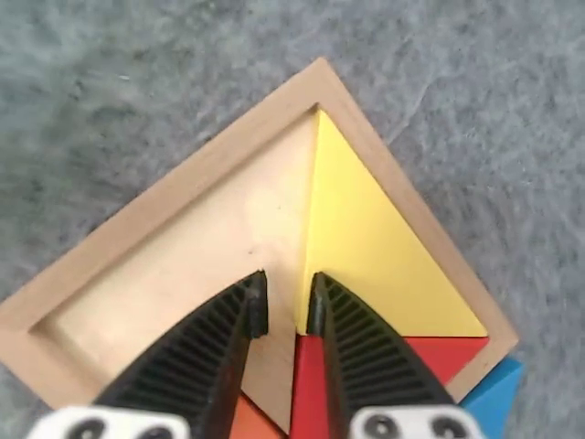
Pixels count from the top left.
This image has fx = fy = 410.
Relative to the camera, is point (528, 261) nearer than point (201, 152)? -> Nope
Do you have the square wooden tray in sight? -> Yep
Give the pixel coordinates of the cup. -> The camera can't see the cup from here.
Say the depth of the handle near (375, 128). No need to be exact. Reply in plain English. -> This image doesn't seem to have a handle in it.
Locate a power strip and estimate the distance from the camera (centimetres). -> The camera can't see the power strip from here.
